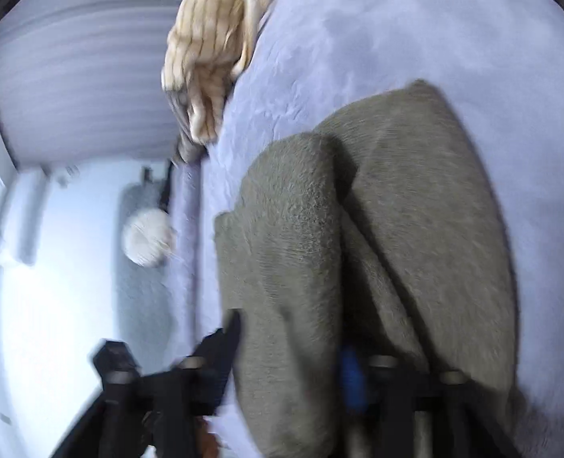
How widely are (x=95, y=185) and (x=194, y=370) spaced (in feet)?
7.789

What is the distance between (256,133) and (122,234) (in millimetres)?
1715

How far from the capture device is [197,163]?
2.144 ft

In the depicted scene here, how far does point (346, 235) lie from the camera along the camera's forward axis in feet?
0.355

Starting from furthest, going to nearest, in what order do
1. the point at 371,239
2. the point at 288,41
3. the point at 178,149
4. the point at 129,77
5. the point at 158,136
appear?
the point at 158,136 > the point at 129,77 > the point at 178,149 > the point at 288,41 > the point at 371,239

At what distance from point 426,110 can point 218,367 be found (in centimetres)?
11.6

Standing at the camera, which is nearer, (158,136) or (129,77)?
(129,77)

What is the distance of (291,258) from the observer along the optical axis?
118mm

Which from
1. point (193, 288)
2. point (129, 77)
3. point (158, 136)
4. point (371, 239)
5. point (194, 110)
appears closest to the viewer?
point (371, 239)

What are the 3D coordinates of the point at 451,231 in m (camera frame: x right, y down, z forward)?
(0.055, 0.000, 0.066)

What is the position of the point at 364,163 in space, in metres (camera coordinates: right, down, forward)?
(0.037, -0.030, 0.103)

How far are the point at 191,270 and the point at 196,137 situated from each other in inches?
16.05

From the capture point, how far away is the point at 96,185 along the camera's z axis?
1.725 metres

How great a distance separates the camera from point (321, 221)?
106mm

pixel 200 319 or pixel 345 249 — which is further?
pixel 200 319

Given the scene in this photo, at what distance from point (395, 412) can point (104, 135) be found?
2.353 metres

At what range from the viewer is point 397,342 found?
8.1cm

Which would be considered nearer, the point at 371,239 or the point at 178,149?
the point at 371,239

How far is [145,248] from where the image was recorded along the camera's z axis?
4.464 feet

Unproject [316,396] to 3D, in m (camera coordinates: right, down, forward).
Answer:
(0.015, 0.073, 0.088)

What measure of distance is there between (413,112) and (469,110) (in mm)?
22

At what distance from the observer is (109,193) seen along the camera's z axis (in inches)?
68.81

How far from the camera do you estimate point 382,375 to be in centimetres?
6.6
